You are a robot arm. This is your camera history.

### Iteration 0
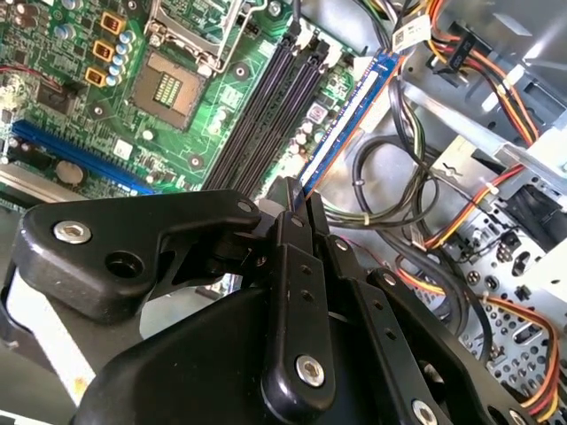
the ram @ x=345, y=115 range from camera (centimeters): 14.8
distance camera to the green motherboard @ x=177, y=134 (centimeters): 25.7

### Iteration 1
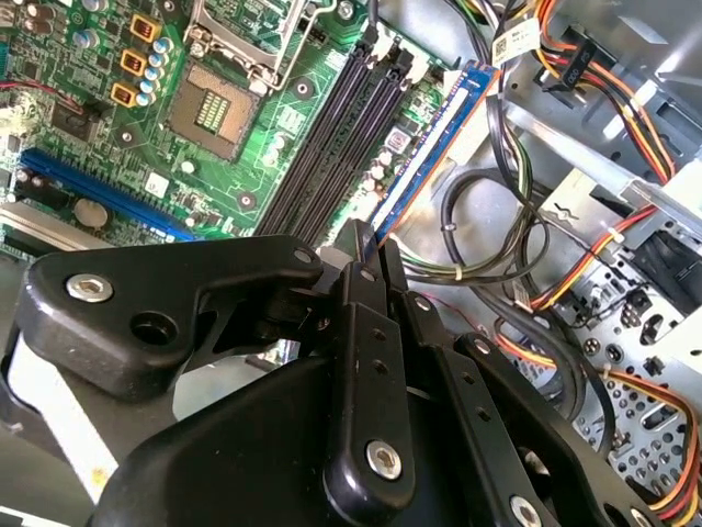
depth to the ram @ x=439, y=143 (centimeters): 14.6
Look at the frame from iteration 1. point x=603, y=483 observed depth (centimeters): 8.2
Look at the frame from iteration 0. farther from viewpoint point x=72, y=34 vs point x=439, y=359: point x=72, y=34
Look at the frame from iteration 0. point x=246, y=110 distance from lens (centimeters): 24.1
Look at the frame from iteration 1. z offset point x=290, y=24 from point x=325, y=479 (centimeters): 14.0
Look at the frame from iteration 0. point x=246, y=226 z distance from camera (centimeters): 11.0
